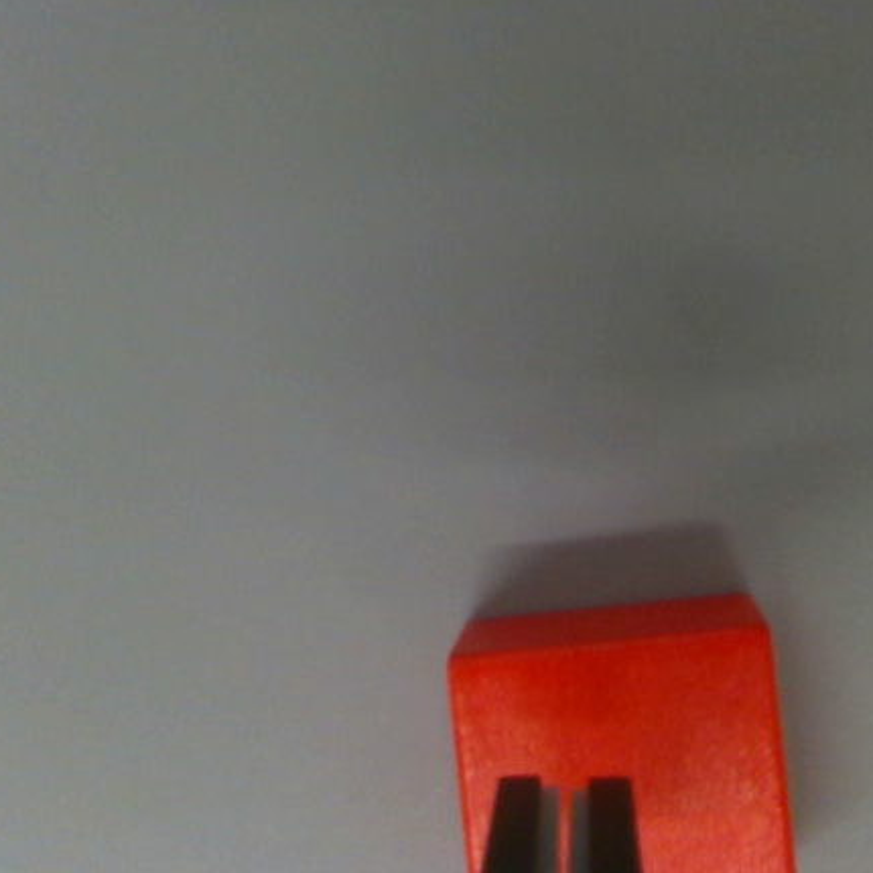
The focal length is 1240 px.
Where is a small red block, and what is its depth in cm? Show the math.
Pixel: (656, 695)
Opposite edges: (459, 763), (778, 731)
Size in pixels = sqrt((778 - 459)**2 + (763 - 731)**2) = 321 px
Physical size ~ 4.4 cm
Depth = focal length * physical size / size in pixels = 1240 * 4.4 / 321 = 17.0 cm
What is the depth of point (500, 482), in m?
0.187
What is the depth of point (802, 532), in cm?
18.7
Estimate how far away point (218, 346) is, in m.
0.186
